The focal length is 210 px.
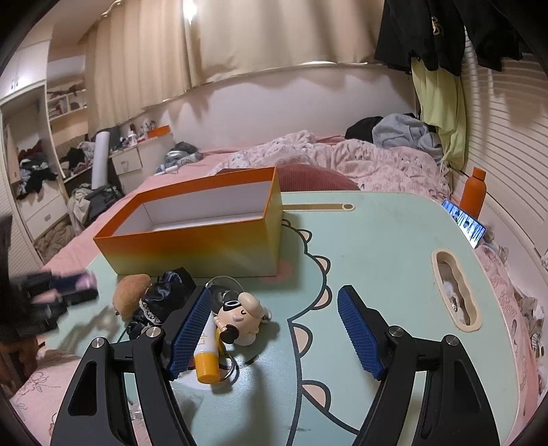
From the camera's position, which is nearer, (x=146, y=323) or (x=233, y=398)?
(x=233, y=398)

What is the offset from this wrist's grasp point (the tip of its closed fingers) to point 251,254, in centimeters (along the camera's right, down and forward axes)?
(-2.3, -1.7, 6.0)

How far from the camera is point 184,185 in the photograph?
29.1cm

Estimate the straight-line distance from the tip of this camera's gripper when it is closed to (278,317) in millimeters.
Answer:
52

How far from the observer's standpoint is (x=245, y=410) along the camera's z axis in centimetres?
10.5

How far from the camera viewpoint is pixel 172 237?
0.18 meters

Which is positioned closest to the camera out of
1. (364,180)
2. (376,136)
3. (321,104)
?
(364,180)

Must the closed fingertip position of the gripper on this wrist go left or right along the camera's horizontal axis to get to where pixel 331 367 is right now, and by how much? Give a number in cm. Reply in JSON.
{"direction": "right", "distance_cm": 3.9}

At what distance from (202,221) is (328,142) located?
112.8 cm

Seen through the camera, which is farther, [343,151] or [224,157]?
[224,157]

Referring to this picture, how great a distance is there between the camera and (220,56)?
105.5cm

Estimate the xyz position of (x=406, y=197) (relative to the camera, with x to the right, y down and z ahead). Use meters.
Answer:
(0.210, -0.056, 0.287)

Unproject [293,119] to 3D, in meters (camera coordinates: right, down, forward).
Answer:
(0.122, -0.753, 1.254)

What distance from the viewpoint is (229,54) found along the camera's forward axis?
3.392 ft

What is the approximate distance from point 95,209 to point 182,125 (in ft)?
3.33

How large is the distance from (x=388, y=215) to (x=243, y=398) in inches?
10.61

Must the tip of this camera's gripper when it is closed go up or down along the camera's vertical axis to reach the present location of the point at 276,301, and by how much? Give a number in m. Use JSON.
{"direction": "down", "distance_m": 0.025}

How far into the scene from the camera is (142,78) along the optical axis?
113.8 cm

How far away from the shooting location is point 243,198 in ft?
0.97

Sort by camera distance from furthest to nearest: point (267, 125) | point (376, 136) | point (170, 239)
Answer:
point (267, 125) → point (376, 136) → point (170, 239)

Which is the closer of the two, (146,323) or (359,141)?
(146,323)

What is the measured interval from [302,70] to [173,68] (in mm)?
952

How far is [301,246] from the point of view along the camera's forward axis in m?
0.24

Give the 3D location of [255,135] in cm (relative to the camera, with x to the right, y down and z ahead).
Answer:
(-13.7, -69.1, 138.4)

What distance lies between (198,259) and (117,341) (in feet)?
0.43

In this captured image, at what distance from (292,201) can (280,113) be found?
3.903 ft

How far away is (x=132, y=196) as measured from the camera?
1.07 meters
